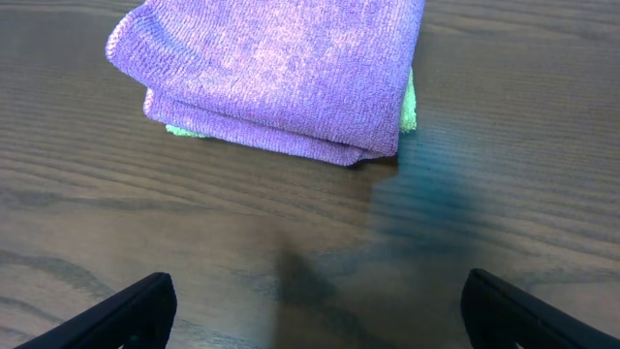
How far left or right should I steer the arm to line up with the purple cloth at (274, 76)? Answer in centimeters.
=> 1.7 left
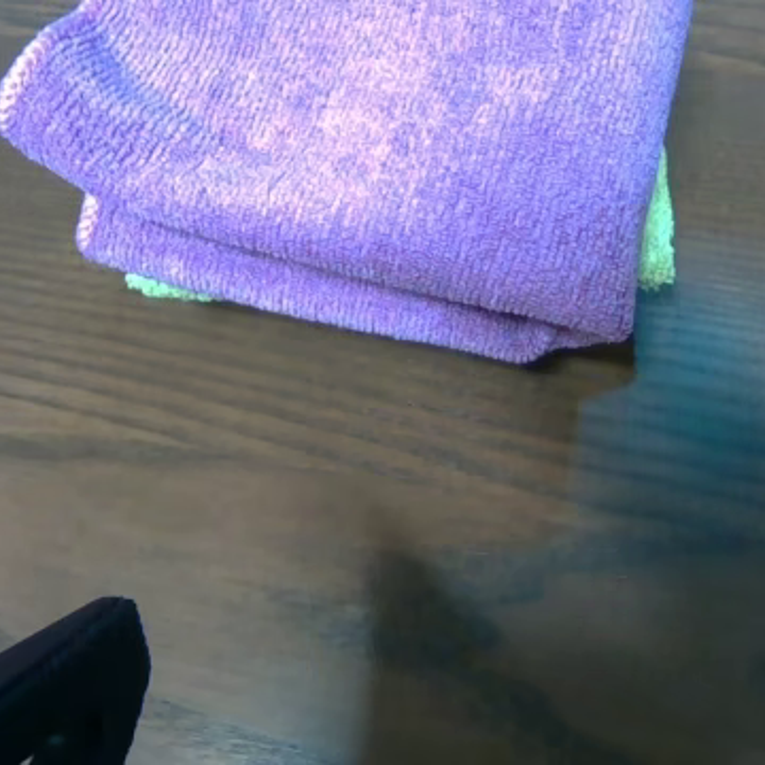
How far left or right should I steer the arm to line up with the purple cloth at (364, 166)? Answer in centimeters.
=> 1.7 left
